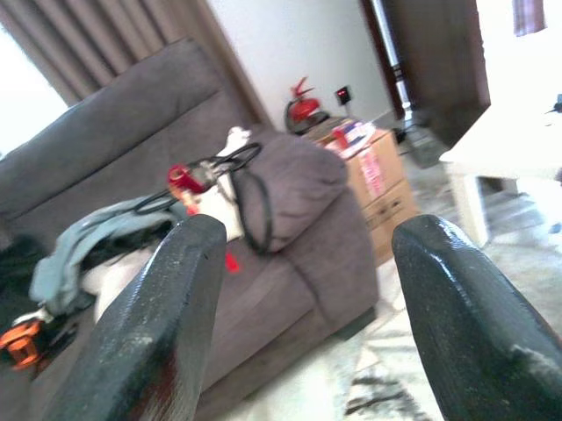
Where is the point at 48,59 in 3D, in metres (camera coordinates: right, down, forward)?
(-0.838, -0.541, 1.263)

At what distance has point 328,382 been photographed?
955mm

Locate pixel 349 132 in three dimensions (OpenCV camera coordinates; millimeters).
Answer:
(193, -230, 1045)

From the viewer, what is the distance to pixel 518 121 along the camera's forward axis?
0.945 meters

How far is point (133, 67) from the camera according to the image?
3.751 ft

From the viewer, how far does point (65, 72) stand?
1.274 meters

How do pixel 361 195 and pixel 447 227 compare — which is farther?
pixel 361 195

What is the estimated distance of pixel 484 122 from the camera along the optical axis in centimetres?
101.3

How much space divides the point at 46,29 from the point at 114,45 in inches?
8.63

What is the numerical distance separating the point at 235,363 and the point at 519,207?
99.1 centimetres

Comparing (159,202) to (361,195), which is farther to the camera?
(361,195)

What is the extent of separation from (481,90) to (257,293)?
0.882m

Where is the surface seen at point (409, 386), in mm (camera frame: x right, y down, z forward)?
(308, 430, 862)

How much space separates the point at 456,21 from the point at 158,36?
1022 mm

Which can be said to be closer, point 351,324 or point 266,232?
point 266,232

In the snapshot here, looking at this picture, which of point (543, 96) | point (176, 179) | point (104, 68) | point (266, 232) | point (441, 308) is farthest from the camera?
point (104, 68)

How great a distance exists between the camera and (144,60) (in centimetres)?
115.1

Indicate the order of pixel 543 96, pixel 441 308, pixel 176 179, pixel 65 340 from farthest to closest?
pixel 543 96
pixel 65 340
pixel 176 179
pixel 441 308

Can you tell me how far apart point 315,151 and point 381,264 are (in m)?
0.542

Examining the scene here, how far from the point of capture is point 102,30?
1264 millimetres

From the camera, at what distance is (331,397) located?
0.921m

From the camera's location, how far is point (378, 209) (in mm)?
1118

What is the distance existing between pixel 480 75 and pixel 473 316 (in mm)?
1183
